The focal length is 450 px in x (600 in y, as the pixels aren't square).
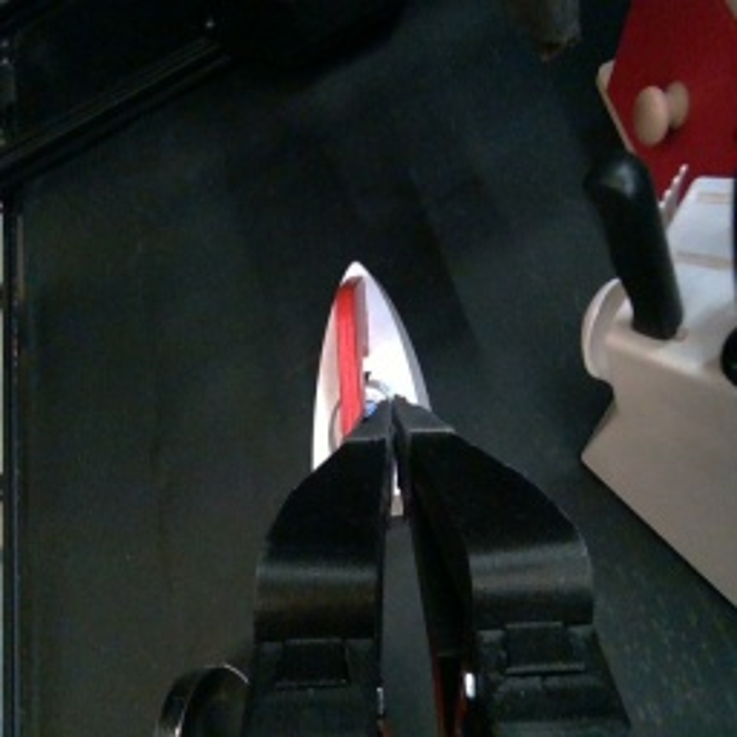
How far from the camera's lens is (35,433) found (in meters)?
0.326

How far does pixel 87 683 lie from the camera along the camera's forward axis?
0.873 feet

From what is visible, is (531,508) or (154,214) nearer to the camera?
(531,508)

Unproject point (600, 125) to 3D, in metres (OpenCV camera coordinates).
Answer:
(0.165, -0.130, 0.323)

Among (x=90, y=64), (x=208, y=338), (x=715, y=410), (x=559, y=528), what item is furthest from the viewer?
(x=90, y=64)

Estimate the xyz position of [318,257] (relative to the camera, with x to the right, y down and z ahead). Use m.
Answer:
(-0.039, -0.060, 0.331)

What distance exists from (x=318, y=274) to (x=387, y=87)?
0.449 feet

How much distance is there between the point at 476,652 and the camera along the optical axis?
0.071m

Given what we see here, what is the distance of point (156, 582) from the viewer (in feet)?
0.911

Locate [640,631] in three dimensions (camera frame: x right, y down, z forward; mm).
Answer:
(141, 104, 233)

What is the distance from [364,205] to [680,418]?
0.235 meters

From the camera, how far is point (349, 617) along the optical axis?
0.070m

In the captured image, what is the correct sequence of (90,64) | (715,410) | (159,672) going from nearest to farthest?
1. (715,410)
2. (159,672)
3. (90,64)

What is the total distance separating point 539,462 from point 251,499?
6.94 inches

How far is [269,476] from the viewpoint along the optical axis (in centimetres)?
28.8

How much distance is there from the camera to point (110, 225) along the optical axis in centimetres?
37.8

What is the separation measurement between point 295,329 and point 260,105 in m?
0.170

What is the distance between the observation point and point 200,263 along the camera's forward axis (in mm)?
349

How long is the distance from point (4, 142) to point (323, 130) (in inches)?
12.00

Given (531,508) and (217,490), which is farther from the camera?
(217,490)

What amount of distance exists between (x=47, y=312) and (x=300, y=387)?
0.738 feet

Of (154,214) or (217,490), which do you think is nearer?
(217,490)

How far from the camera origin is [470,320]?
296 millimetres
